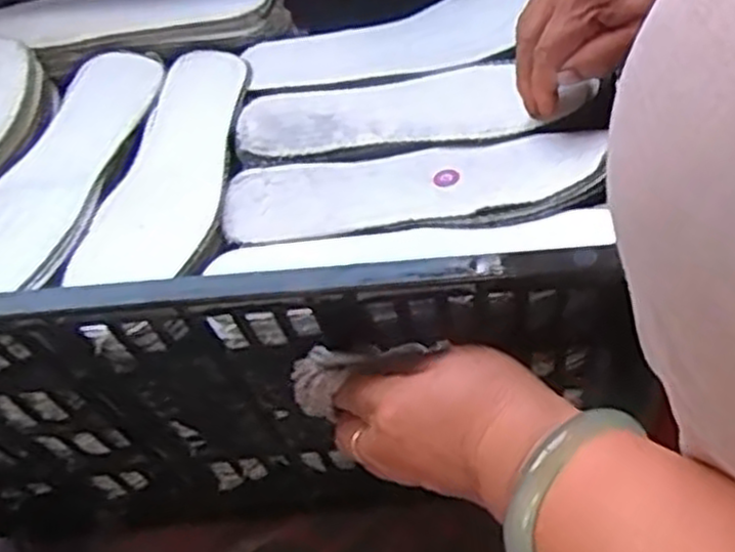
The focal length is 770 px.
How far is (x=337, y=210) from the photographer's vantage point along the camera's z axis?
46.1cm

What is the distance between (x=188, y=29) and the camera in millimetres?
584

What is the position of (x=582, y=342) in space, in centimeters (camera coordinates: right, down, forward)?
(11.8, 3.6, 40.5)

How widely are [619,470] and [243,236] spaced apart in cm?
26.6

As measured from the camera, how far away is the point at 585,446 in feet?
0.958

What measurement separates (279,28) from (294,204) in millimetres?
182

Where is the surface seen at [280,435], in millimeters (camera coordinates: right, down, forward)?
(-49, 100, 521)

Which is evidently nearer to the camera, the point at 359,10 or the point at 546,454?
the point at 546,454

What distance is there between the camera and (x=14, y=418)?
0.493 m

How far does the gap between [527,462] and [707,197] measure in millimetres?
184

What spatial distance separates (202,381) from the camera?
17.98 inches

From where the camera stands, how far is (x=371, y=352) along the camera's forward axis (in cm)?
39.3

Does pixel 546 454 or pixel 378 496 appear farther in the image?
pixel 378 496

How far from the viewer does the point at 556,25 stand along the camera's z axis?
1.328 ft

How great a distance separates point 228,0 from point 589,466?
0.447 metres

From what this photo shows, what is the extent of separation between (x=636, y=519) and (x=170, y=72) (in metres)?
0.432

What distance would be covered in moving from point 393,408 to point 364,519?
0.826 feet

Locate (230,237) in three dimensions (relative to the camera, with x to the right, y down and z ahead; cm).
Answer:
(-7.3, -2.4, 46.8)

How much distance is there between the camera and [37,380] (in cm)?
45.7

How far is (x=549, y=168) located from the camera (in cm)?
43.2
